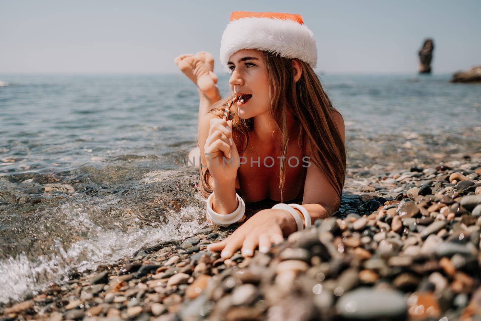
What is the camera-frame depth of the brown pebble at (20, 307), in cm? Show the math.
Edges: (4, 313), (33, 302)
Real size across the view ≈ 5.6 cm
Size in pixels = √((33 − 4)² + (313 − 302)²) = 31 px
Focal length ≈ 460 px
Distance from the camera = focal length × real size ÷ size in pixels = 460 × 5.6 ÷ 31 = 83.1 cm
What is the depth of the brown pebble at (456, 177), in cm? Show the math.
Edges: (448, 179), (466, 177)
Real size across the view ≈ 5.0 cm
Size in pixels = √((466 − 448)² + (179 − 177)²) = 18 px
Distance from the camera = focal length × real size ÷ size in pixels = 460 × 5.0 ÷ 18 = 127.8 cm
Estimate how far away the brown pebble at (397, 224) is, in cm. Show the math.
Edges: (396, 215), (396, 232)
Real size across the view ≈ 3.2 cm
Size in pixels = 232 − 215 = 17 px
Distance from the camera = focal length × real size ÷ size in pixels = 460 × 3.2 ÷ 17 = 86.6 cm
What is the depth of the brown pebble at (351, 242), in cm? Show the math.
Edges: (342, 240), (360, 242)
Real size across the view ≈ 2.9 cm
Size in pixels = √((360 − 342)² + (242 − 240)²) = 18 px
Distance from the camera = focal length × real size ÷ size in pixels = 460 × 2.9 ÷ 18 = 74.1 cm
